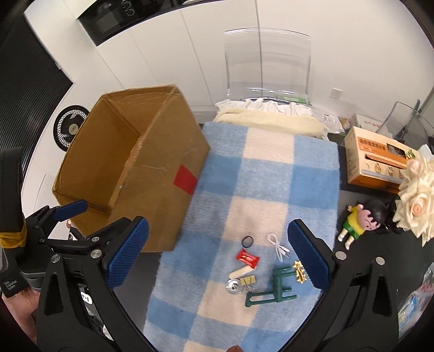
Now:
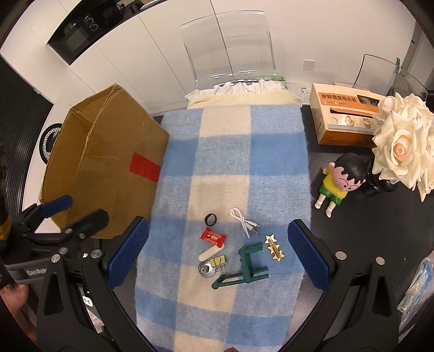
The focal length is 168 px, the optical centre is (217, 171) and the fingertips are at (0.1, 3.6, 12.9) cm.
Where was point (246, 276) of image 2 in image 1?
[278, 297]
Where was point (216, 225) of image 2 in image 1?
[251, 247]
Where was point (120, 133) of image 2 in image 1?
[173, 143]
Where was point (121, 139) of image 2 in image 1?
[172, 149]
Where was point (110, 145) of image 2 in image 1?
[161, 155]
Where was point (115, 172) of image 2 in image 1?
[161, 184]
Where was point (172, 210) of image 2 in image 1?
[207, 227]
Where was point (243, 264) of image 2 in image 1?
[279, 287]
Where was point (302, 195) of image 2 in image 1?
[329, 228]
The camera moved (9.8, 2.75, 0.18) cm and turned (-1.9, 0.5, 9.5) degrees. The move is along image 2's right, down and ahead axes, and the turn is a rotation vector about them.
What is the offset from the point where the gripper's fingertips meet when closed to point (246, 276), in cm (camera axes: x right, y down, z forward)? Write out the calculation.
Same point in image 1: (278, 297)
Lens distortion: too large to triangulate
Estimated depth ≈ 23.1 cm
Right of the camera ≈ 4.7 cm
Down from the camera ≈ 17.3 cm
Offset = (right, down, depth) − fingertips = (4.7, 17.3, 23.1) − (0.1, 3.6, 12.9) = (4.6, 13.7, 10.2) cm
Between the fingers? no
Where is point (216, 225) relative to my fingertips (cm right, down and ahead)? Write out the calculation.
Same point in image 1: (251, 247)
Lens distortion: too large to triangulate
Estimated depth ≈ 33.5 cm
Right of the camera ≈ -0.3 cm
Down from the camera ≈ 11.3 cm
Offset = (right, down, depth) − fingertips = (-0.3, 11.3, 33.5) − (0.1, 3.6, 12.9) = (-0.4, 7.7, 20.6) cm
Between the fingers? no
